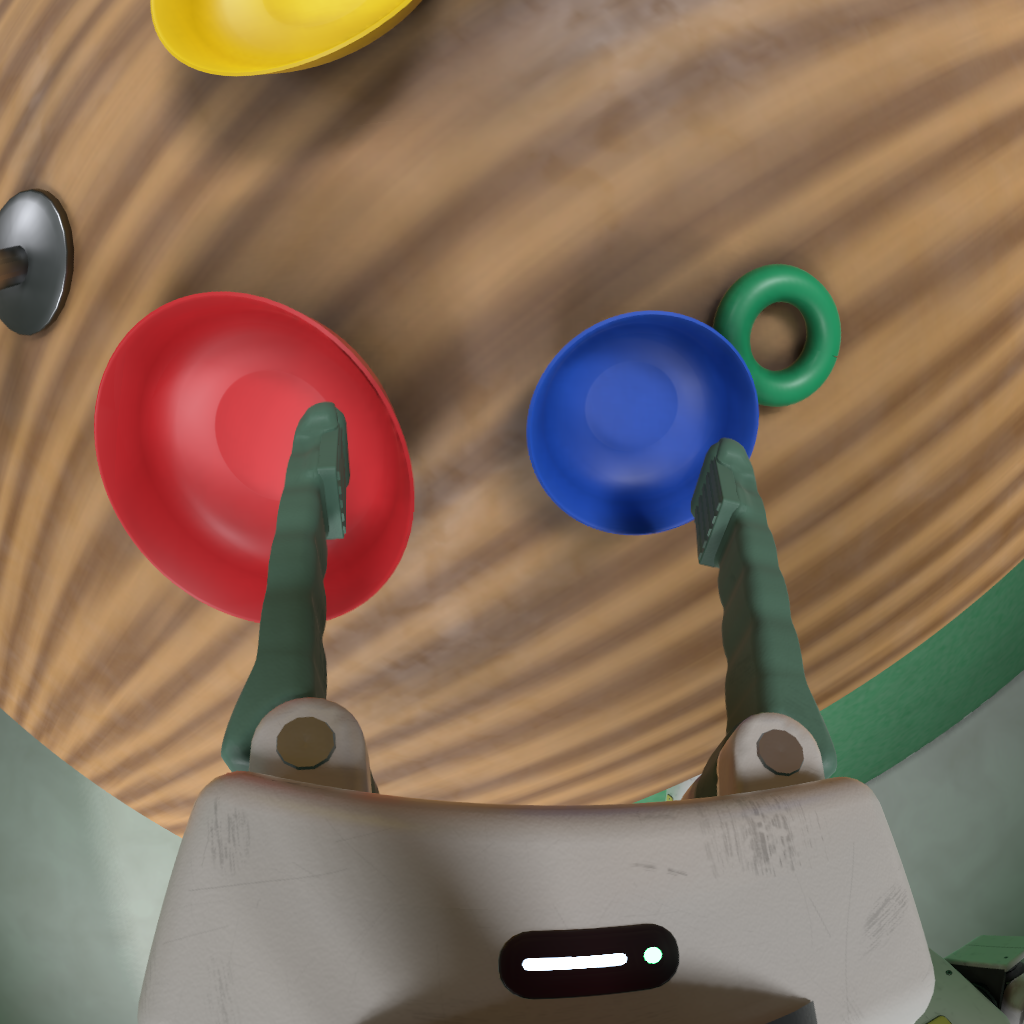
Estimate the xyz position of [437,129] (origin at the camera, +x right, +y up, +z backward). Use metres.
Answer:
(-0.031, 0.159, -0.168)

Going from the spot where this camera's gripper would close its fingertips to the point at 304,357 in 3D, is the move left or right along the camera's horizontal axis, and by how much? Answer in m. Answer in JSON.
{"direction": "left", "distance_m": 0.098}

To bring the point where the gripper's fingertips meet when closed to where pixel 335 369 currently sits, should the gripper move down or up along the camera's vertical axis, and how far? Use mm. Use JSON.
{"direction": "up", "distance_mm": 43}

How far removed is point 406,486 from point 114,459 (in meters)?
0.151

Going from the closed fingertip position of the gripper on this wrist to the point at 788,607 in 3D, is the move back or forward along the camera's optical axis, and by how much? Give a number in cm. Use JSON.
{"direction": "back", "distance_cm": 7.0}

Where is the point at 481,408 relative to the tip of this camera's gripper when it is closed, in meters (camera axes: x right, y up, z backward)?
(-0.020, 0.029, -0.058)

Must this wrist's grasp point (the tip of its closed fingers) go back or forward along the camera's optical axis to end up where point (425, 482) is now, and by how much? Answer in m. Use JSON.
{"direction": "forward", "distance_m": 0.078}

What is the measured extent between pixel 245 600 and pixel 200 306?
147mm

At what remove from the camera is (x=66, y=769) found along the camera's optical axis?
1886mm

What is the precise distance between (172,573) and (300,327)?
0.463 ft

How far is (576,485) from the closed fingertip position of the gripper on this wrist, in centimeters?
6.1

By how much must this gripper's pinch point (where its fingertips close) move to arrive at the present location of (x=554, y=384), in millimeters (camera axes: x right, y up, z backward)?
(13, 35, -36)

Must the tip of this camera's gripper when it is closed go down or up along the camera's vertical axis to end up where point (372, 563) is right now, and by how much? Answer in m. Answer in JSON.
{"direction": "down", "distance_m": 0.043}

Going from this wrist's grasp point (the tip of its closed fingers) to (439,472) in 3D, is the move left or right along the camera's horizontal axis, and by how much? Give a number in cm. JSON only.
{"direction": "left", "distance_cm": 4.2}

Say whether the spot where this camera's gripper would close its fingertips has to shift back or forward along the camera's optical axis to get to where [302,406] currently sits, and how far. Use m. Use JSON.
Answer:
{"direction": "forward", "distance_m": 0.048}

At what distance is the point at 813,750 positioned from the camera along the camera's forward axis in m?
0.070

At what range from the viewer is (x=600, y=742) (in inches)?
14.69

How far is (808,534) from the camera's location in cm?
27.2

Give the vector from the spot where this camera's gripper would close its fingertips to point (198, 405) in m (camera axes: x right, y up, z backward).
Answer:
(-0.163, 0.034, -0.041)

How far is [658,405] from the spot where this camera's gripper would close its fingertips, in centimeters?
8.6
